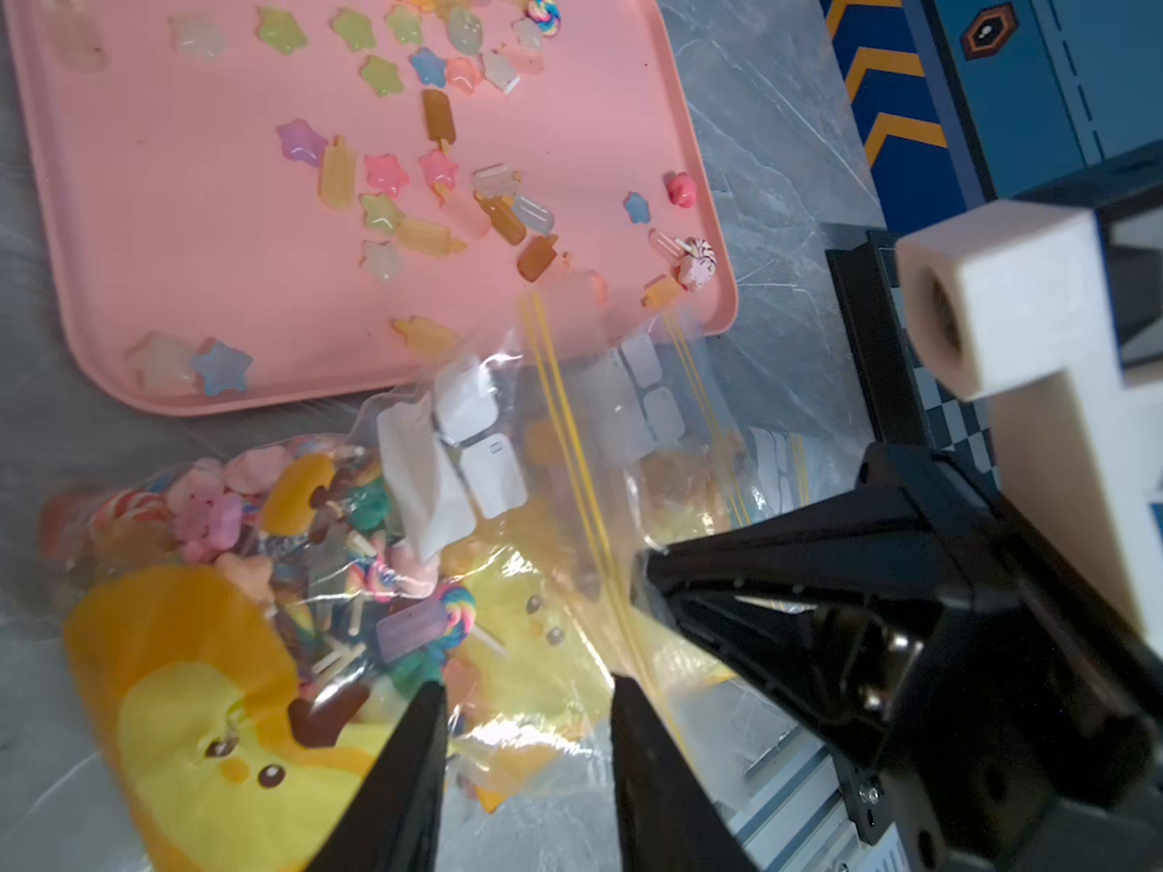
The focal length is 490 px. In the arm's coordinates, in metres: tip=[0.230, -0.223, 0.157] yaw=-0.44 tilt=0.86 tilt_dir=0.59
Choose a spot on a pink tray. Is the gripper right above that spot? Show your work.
Pink tray: at (200, 243)
Spot straight below the gripper: (407, 643)
Gap right in the image ~ -0.080 m
Gap up in the image ~ 0.146 m
Image right, in the arm's axes = (cos(yaw), sin(yaw)) = (cos(-0.44), sin(-0.44)) = (0.905, -0.426)
Image up, in the arm's axes = (-sin(yaw), cos(yaw)) = (0.426, 0.905)
Move = gap right * image right + gap up * image up = -0.080 * (0.905, -0.426) + 0.146 * (0.426, 0.905) = (-0.010, 0.166) m
New position = tip + move = (0.230, -0.223) + (-0.010, 0.166) = (0.220, -0.057) m
Length of the move = sqrt((-0.010)**2 + 0.166**2) = 0.166 m
Lined up (within 0.02 m)? 0.166 >= 0.02, so no
